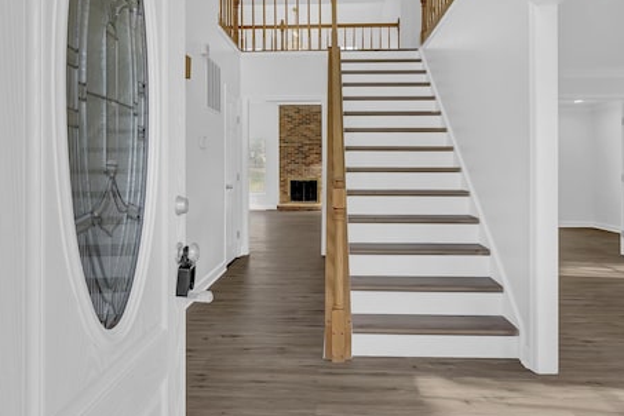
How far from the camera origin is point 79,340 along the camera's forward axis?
0.77 m

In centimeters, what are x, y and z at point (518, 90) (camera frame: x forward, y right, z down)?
(291, 125, -71)

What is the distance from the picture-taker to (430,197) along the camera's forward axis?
4002 mm

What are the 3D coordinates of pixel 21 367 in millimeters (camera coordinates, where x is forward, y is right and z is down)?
(626, -361, 197)

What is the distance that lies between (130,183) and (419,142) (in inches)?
159

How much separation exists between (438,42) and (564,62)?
1.65 meters

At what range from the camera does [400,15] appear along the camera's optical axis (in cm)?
765

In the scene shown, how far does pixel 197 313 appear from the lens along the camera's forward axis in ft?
12.6

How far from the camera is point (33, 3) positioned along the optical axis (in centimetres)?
63

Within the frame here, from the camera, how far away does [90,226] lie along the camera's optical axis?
33.2 inches

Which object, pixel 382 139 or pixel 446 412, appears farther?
pixel 382 139

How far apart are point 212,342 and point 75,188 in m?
2.62

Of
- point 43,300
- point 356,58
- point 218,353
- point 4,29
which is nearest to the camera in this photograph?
point 4,29

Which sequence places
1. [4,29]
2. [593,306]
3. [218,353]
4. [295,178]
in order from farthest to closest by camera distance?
1. [295,178]
2. [593,306]
3. [218,353]
4. [4,29]

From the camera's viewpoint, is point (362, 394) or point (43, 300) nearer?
point (43, 300)

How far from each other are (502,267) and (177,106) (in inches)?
106

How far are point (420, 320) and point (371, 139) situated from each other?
2166 mm

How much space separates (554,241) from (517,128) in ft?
2.38

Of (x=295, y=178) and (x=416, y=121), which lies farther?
(x=295, y=178)

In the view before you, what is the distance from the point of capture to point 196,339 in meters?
3.28

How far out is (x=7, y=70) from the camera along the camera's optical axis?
1.89ft

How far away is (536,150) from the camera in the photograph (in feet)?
8.83

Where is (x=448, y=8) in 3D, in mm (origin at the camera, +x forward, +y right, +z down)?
(4719, 1339, -1953)
